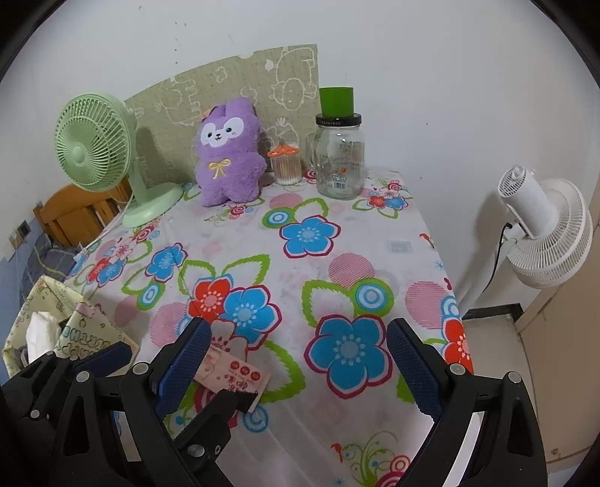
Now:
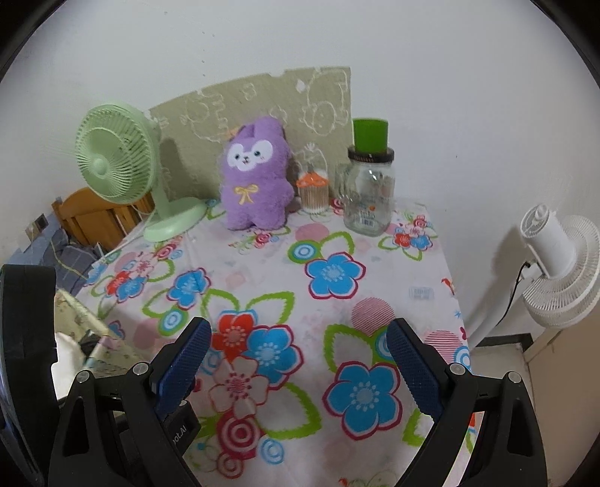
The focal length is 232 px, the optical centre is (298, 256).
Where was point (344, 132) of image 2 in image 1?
[313, 106]
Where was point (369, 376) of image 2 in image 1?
[352, 329]
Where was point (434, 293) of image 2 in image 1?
[412, 247]
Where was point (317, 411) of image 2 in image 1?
[299, 368]
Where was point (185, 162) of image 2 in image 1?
[160, 149]
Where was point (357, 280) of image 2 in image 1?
[332, 238]
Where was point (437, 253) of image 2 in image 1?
[413, 211]
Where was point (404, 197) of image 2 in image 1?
[377, 166]
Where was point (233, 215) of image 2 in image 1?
[207, 191]
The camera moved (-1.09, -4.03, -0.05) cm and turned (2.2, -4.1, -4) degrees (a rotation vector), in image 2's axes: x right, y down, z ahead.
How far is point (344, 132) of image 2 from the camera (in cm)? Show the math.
Match in image 1: (313, 106)
Lens distortion: too large to triangulate
Depth by eye ≈ 40.3 cm
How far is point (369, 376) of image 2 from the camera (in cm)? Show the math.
Match in image 1: (352, 329)
Lens distortion: too large to triangulate
Depth by eye ≈ 20.5 cm
